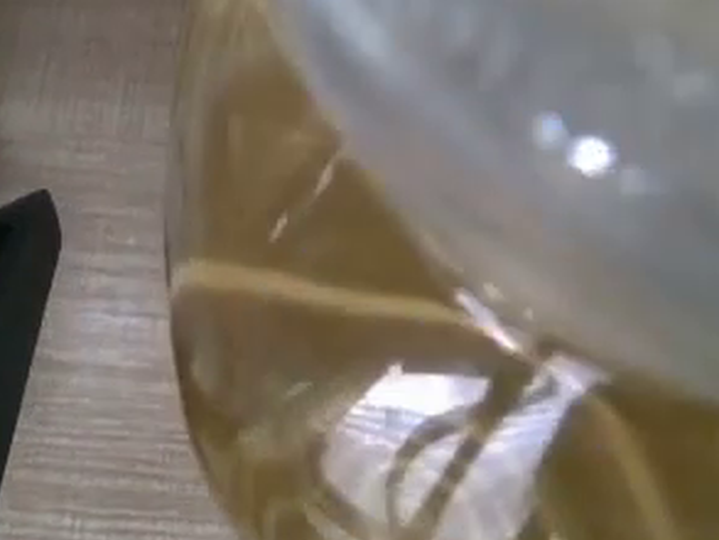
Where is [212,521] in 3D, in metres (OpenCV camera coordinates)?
(-0.032, 0.054, 0.171)

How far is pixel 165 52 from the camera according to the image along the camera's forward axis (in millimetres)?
211

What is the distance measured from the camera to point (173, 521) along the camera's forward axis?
0.17 metres

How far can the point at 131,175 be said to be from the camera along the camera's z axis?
0.20 meters

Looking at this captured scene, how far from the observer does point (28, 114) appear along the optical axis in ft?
0.68

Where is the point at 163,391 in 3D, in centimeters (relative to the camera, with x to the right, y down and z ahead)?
(-4.5, 2.8, 18.1)

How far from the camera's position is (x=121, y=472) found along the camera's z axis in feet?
0.57

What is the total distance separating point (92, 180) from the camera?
7.82 inches

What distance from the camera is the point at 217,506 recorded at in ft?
0.57

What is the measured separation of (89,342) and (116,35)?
8.6 centimetres

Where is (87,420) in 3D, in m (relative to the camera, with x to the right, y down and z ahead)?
(-0.062, 0.034, 0.179)

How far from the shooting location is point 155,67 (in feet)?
0.69

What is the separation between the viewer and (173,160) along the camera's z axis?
0.20m
